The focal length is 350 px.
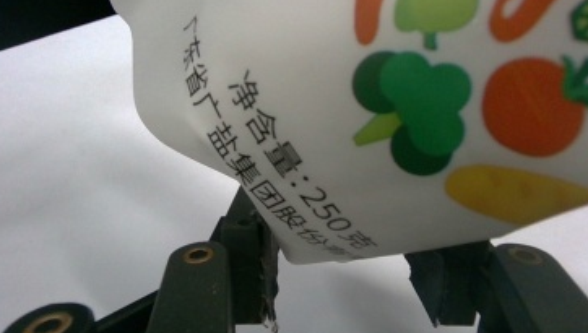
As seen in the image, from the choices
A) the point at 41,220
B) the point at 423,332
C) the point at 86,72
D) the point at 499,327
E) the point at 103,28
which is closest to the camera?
the point at 499,327

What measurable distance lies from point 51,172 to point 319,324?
169 mm

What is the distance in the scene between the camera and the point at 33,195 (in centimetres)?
18.7

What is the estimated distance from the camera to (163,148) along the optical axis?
20.9 centimetres

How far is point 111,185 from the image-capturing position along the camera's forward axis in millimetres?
188

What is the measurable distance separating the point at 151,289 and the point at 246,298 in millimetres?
81

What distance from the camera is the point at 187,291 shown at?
0.061 m

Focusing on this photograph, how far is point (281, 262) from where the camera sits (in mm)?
148

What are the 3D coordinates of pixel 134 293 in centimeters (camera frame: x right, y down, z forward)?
(-6.3, 5.1, 14.2)

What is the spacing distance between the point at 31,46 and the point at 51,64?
0.183ft

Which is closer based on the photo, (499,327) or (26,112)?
(499,327)

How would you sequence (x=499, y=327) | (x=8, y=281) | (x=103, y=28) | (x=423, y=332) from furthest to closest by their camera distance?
1. (x=103, y=28)
2. (x=8, y=281)
3. (x=423, y=332)
4. (x=499, y=327)

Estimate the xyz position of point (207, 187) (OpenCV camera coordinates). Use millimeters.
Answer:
(-44, 11, 183)

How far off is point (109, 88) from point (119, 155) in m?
0.085

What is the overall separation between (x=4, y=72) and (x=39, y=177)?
161 mm

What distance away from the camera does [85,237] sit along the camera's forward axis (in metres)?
0.164

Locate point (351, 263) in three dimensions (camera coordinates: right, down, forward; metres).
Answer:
(0.024, 0.041, 0.145)

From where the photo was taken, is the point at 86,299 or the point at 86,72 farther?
the point at 86,72

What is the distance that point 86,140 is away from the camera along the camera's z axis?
22.0 cm

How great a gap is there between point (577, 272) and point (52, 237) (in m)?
0.227

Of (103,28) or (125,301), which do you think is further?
(103,28)

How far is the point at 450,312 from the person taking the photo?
0.243ft

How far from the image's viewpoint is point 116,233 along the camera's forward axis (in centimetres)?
16.5
